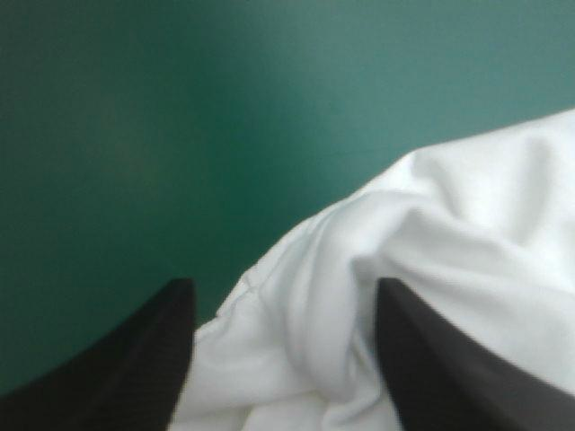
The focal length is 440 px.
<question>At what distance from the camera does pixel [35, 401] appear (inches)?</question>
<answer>2.6 in</answer>
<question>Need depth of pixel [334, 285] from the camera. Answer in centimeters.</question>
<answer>13.1 cm</answer>
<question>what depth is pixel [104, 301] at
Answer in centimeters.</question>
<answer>17.3 cm</answer>
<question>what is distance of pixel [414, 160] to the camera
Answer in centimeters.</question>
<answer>14.5 cm</answer>
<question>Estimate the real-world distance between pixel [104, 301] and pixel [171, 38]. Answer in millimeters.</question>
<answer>107 mm</answer>
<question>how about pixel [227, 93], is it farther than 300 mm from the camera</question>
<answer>nope</answer>
